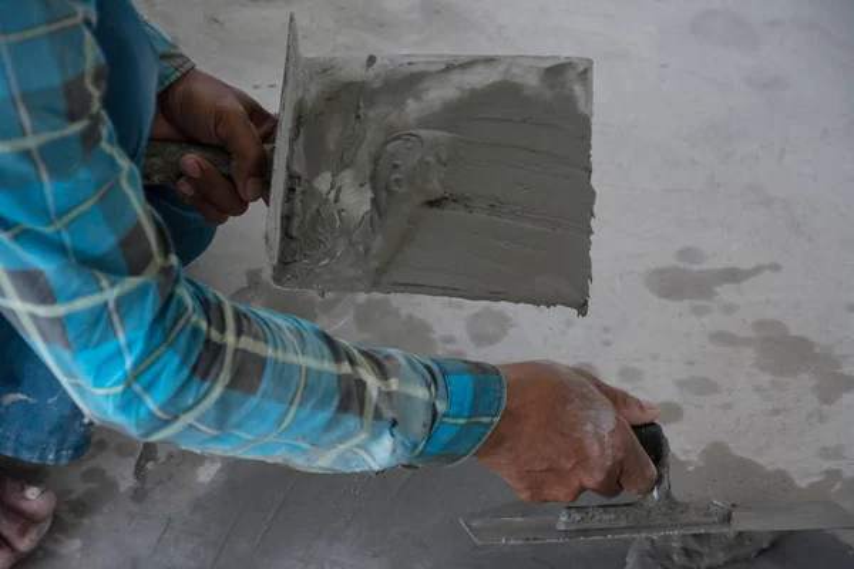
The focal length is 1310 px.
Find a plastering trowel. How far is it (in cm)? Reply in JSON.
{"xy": [424, 177], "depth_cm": 107.6}
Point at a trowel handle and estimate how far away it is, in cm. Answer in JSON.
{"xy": [175, 151], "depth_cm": 105.6}
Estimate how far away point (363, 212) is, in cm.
108.8
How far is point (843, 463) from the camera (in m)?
1.145
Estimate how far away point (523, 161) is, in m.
1.084
